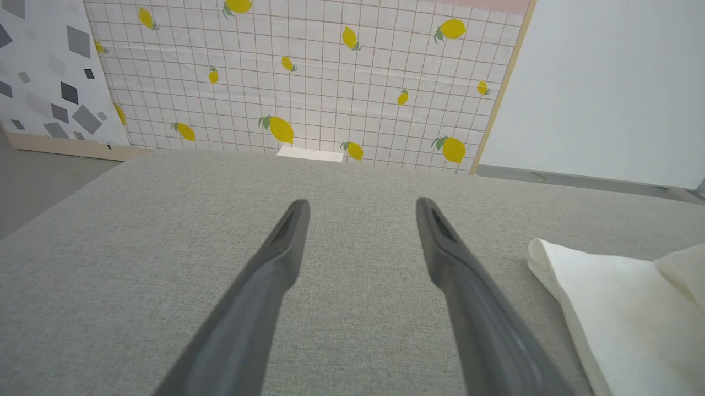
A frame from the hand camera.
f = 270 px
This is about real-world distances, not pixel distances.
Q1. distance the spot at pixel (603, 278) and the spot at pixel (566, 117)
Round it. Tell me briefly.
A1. About 41 inches apart.

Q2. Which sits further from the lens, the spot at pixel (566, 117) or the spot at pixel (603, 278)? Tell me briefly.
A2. I think the spot at pixel (566, 117).

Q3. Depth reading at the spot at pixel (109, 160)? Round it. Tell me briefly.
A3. Depth: 41 inches.

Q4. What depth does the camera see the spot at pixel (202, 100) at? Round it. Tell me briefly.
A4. It's about 35 inches away.

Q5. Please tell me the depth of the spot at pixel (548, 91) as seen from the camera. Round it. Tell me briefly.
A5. 38 inches.

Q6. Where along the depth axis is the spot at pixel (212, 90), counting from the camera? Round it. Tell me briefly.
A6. 34 inches from the camera.

